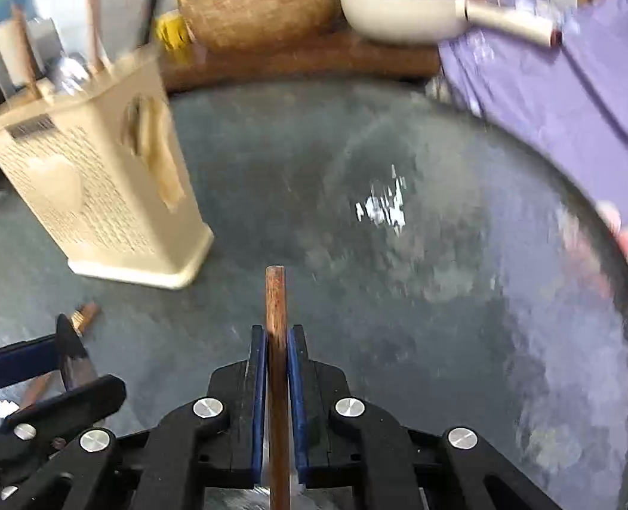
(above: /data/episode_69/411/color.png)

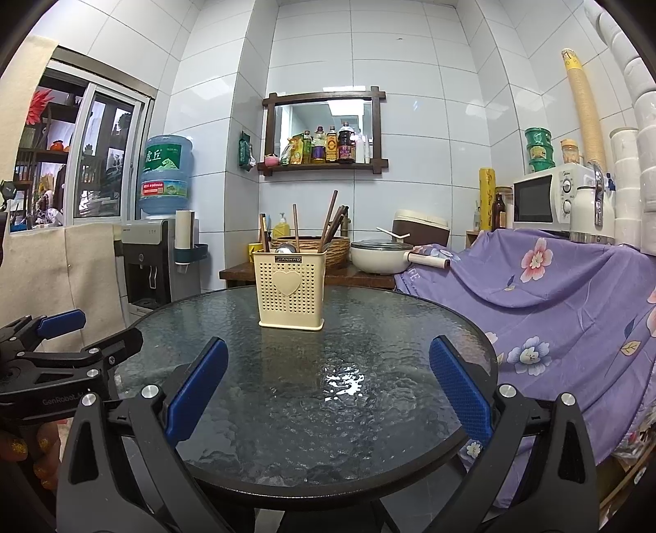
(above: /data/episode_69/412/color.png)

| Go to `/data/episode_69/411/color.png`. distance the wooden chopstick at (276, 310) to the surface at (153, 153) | 140 mm |
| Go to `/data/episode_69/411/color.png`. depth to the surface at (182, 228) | 248 mm |
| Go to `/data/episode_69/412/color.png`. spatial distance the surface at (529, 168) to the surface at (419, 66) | 988 mm |
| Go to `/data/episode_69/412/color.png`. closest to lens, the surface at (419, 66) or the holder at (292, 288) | the holder at (292, 288) |
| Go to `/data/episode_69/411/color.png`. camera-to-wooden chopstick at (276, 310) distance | 131 mm |
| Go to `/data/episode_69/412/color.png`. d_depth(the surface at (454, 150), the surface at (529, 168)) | 414 mm |
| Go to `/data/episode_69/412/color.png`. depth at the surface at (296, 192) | 1473 mm |
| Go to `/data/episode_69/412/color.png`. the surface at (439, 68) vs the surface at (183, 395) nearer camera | the surface at (183, 395) |
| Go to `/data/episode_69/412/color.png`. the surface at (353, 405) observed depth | 274 mm |
